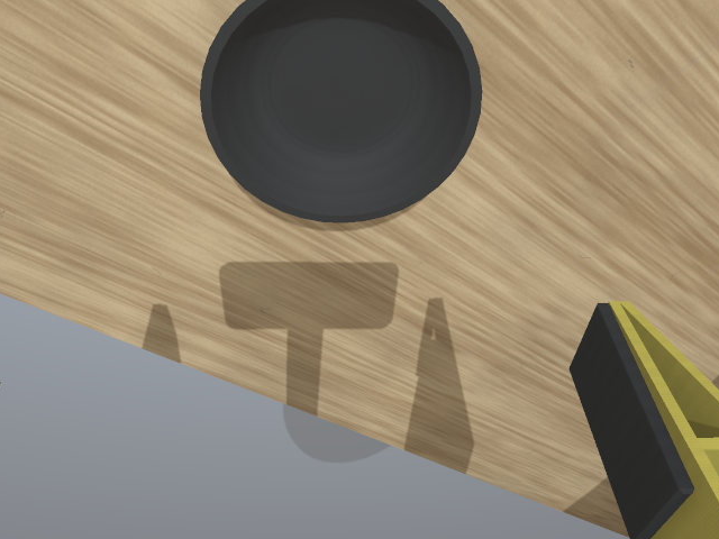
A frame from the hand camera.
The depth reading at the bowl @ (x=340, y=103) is 18.0 cm.
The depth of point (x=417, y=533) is 239.0 cm.
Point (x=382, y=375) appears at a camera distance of 28.7 cm.
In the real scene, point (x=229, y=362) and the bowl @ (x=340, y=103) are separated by 14.4 cm, point to point.
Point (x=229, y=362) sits 27.4 cm from the camera.
